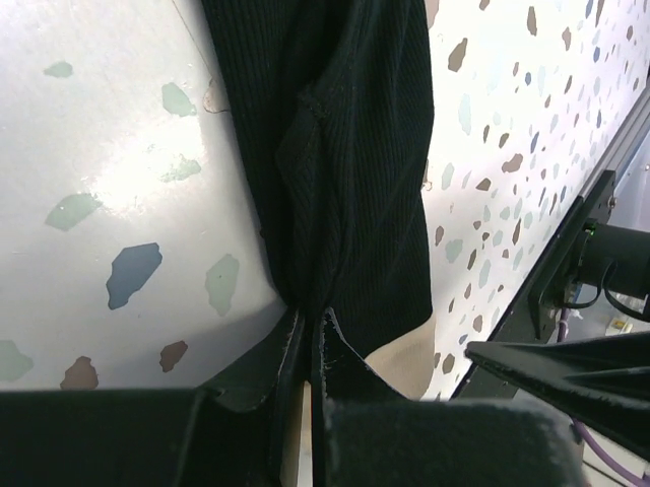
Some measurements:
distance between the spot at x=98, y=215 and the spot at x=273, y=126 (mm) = 55
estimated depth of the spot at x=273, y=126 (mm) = 121
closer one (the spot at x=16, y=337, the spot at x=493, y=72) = spot at x=16, y=337
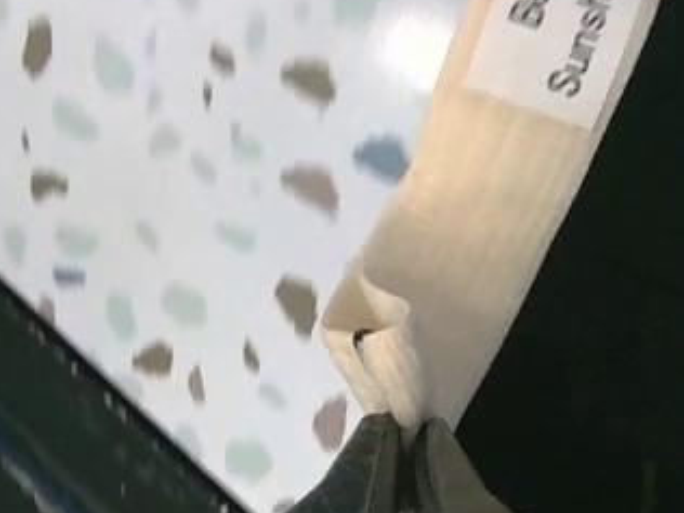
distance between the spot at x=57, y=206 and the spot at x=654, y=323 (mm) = 214
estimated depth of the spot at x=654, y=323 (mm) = 216
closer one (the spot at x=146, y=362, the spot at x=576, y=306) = spot at x=576, y=306
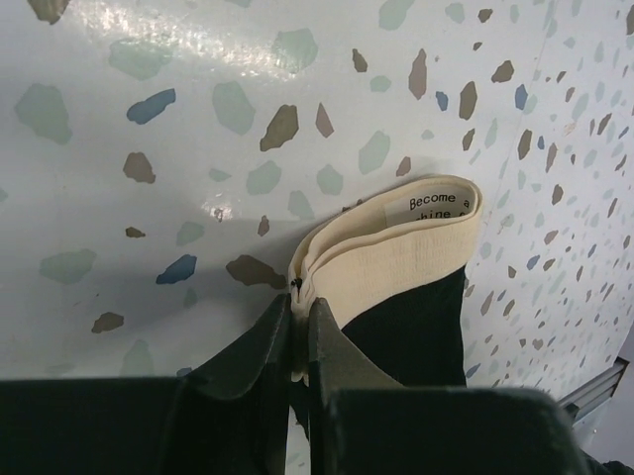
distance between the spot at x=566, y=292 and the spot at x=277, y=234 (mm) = 347
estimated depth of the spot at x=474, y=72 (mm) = 196
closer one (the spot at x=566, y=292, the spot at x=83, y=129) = spot at x=83, y=129
